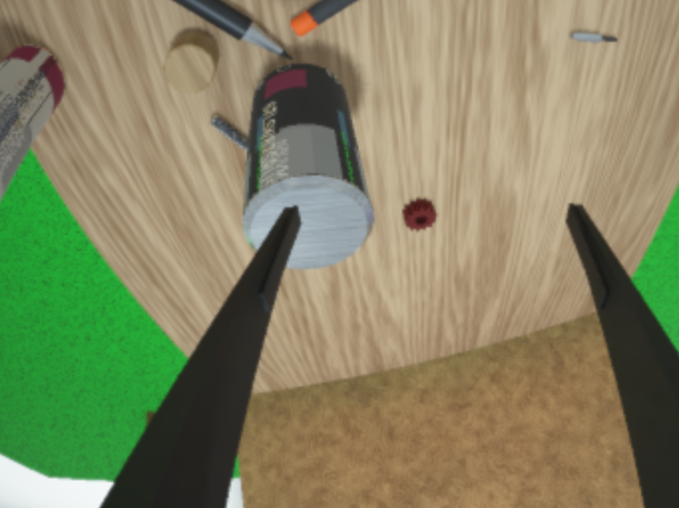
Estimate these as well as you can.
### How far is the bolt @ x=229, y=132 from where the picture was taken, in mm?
Approx. 300mm.

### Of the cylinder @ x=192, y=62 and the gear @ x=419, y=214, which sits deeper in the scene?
The gear.

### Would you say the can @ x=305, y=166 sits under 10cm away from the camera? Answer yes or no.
No.

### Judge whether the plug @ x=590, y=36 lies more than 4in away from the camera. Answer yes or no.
Yes.

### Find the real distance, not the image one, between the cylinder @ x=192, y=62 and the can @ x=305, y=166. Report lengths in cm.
Approx. 11.2cm.

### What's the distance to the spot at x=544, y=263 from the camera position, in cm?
Approx. 49.3cm.

